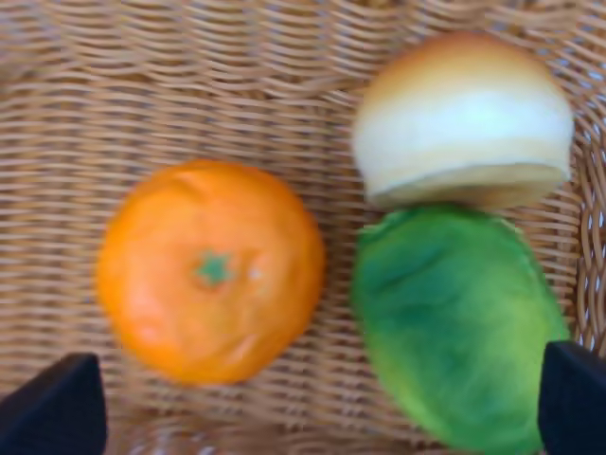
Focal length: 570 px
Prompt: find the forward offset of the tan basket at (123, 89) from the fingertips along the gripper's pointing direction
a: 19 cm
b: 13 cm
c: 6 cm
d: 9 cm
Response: b

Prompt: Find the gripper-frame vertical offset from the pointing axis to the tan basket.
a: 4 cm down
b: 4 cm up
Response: b

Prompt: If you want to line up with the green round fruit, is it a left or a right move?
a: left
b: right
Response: b

